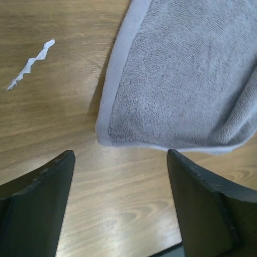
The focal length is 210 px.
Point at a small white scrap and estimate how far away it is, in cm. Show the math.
Position in the image: (32, 62)
Opposite edges: (10, 84), (54, 41)
Span in the image = √((54 - 10)² + (84 - 41)²) = 62 px
Real span ≈ 4.4 cm
Depth = focal length · real span / span in the image = 210 · 4.4 / 62 = 14.9 cm
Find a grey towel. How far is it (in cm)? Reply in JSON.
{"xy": [190, 80], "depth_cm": 20.5}
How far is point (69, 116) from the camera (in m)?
0.167
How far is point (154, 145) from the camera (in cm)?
20.5
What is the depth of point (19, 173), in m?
0.163
